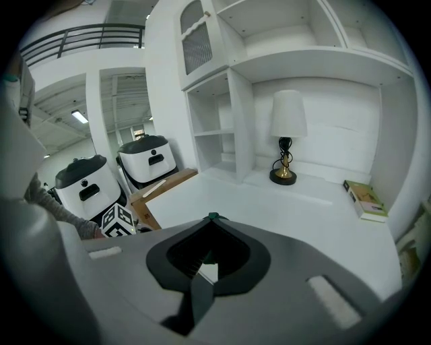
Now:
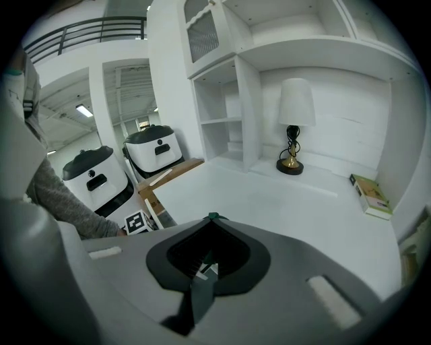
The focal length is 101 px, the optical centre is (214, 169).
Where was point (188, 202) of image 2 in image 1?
[181, 216]
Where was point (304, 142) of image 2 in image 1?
[296, 152]
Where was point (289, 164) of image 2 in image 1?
[283, 175]
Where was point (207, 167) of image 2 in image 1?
[201, 178]
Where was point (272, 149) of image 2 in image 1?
[265, 159]
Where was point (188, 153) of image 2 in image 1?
[183, 164]
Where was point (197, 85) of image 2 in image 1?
[191, 97]
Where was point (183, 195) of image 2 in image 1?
[176, 209]
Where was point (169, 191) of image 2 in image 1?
[162, 203]
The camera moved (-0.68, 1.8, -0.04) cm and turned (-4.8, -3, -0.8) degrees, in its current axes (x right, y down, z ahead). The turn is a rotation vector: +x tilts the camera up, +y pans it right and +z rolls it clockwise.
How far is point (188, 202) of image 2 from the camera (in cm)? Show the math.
In image 1: (181, 216)
Lens distortion: small
With the camera's turn undone = (181, 216) rotated by (4.8, 3, 0.8) degrees = (187, 205)
Shift in y = 205 - 202 = 3 px, too small to triangulate
Estimated depth ≈ 35.7 cm
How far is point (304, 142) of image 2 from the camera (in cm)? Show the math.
In image 1: (296, 152)
Lens distortion: too large to triangulate
Estimated depth ≈ 41.3 cm
